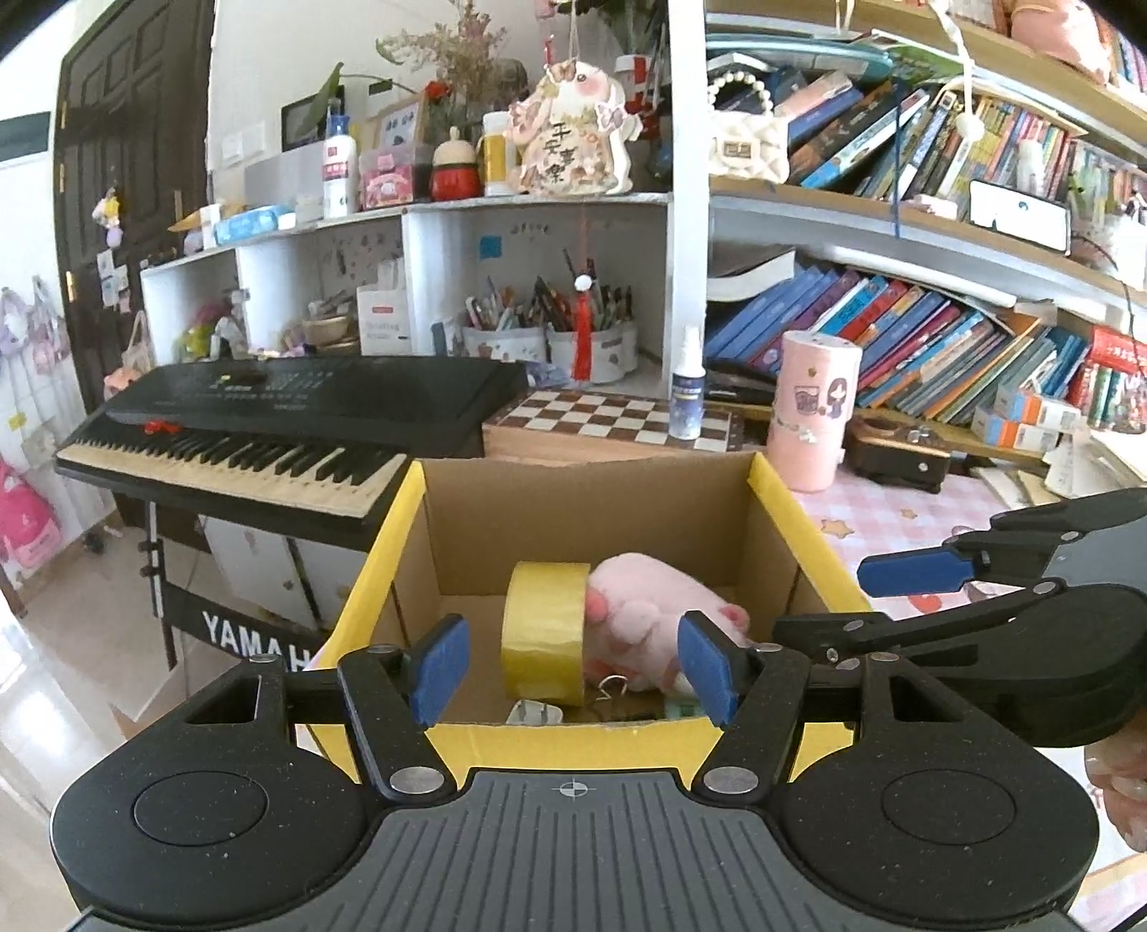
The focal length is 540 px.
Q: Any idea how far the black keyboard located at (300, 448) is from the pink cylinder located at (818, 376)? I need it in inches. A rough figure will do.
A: about 24in
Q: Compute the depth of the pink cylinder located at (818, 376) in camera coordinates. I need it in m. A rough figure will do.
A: about 0.49m
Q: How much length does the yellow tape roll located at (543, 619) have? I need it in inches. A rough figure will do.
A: about 3in
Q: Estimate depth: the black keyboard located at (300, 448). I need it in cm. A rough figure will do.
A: about 61cm
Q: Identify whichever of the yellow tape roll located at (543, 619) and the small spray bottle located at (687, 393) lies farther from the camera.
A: the small spray bottle
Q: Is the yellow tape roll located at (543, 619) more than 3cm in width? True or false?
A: true
